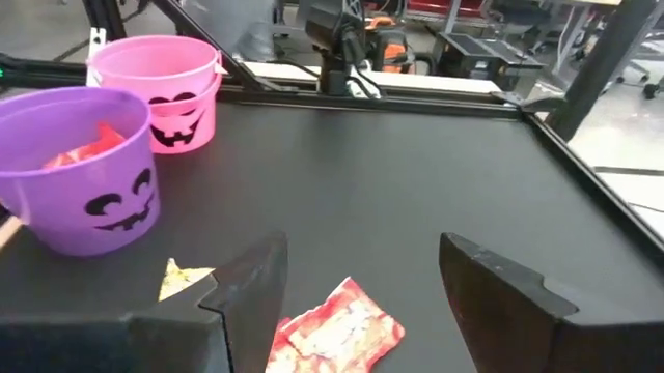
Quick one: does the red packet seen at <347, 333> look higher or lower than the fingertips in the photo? Lower
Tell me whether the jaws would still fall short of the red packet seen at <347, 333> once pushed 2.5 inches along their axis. Yes
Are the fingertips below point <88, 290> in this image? No
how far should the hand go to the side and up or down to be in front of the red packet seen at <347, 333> Left: 0.1 inches / down: 6.1 inches
